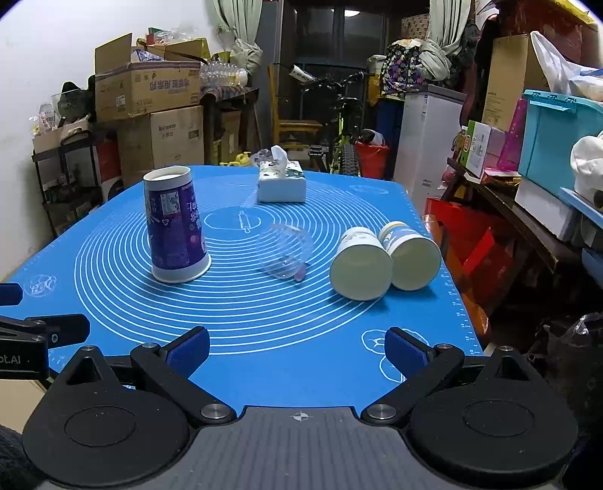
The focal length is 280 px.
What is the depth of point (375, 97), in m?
2.103
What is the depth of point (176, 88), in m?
0.999
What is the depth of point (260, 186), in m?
0.511
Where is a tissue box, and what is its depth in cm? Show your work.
Location: (275, 187)
Endpoints: (258, 181), (305, 181)
Size in pixels = 305 - 258 = 47 px
Real size ≈ 8.9 cm
Depth = focal length · real size / size in pixels = 280 · 8.9 / 47 = 53.0 cm
